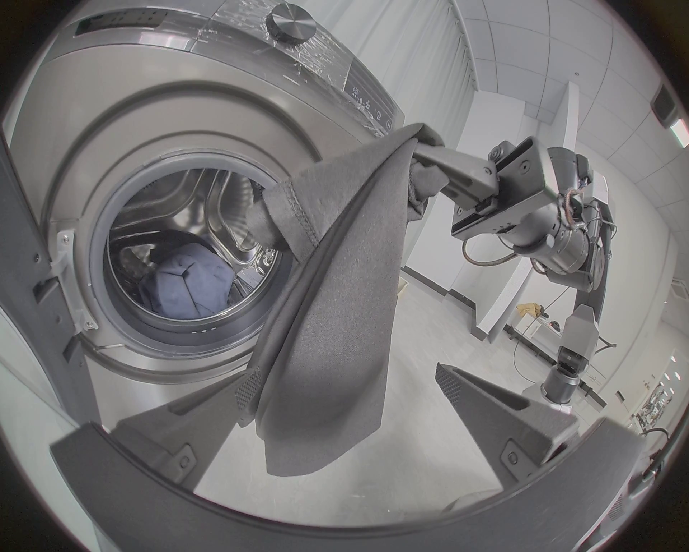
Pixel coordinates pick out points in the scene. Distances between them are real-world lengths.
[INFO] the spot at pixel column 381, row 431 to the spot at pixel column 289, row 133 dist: 82.0 cm
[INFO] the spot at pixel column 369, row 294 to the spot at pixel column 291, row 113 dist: 23.1 cm
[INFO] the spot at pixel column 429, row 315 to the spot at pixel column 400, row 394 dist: 101.1 cm
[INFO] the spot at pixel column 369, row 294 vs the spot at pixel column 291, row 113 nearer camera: the spot at pixel column 369, row 294
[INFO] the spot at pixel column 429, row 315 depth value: 156.0 cm
